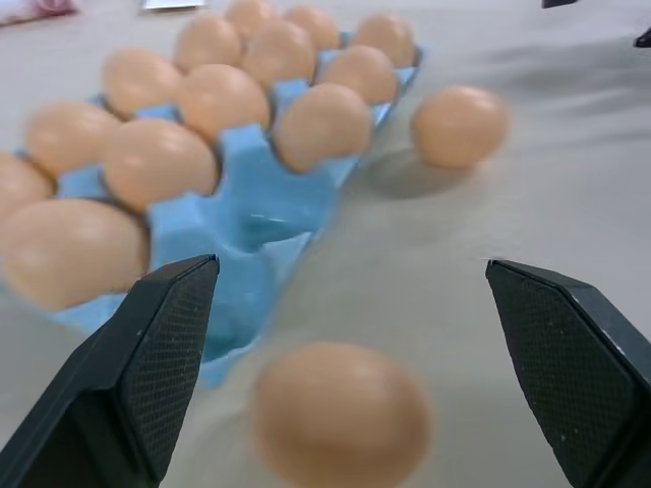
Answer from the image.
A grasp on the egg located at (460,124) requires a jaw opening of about 1.8 inches.
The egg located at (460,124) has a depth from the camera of 7.2 inches.
